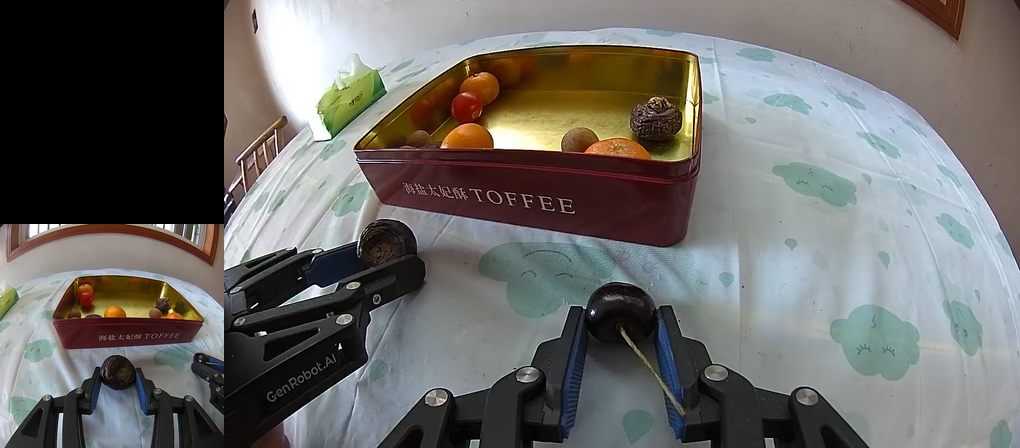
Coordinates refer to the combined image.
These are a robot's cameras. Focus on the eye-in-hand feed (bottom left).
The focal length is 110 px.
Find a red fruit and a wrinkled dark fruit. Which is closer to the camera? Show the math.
Red fruit: pixel (86, 299), depth ≈ 20.1 cm
Wrinkled dark fruit: pixel (117, 374), depth ≈ 10.3 cm
Compare the depths: 10.3 < 20.1
Closer: wrinkled dark fruit
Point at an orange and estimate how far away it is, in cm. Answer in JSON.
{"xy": [174, 315], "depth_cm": 16.8}
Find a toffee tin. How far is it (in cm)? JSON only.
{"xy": [128, 335], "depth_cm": 14.0}
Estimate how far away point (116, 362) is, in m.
0.108
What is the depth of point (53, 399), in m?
0.065
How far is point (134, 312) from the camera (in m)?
0.216
